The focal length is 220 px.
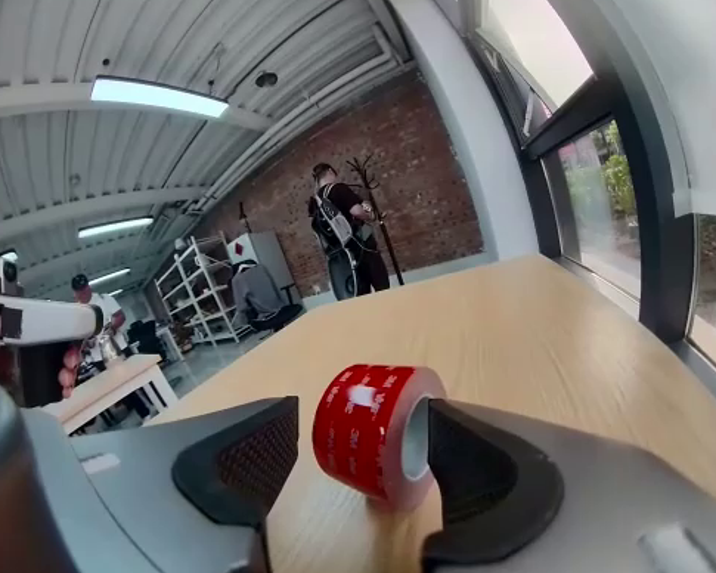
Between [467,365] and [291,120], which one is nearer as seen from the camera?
[467,365]

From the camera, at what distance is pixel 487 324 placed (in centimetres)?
23.6

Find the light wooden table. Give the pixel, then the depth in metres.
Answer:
(551, 316), 0.191 metres

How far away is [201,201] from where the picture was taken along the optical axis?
3296mm

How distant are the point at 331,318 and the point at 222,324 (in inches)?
203.01

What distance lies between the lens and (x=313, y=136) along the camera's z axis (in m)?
2.568

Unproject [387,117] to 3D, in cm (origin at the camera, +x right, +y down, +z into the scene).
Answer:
(33.0, -190.9, 216.7)

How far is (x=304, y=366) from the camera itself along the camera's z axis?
308 millimetres

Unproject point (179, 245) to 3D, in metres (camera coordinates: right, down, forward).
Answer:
(-3.473, -0.808, 3.640)

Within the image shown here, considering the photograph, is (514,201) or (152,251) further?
(152,251)

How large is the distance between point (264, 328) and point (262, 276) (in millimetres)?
627

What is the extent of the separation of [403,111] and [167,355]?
6229 millimetres

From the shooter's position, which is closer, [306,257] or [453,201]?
[453,201]

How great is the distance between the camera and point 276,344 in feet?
1.485

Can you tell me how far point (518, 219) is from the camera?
1.109 m

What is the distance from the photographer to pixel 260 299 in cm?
247.5

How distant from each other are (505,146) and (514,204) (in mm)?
334

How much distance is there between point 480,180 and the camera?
1131 mm
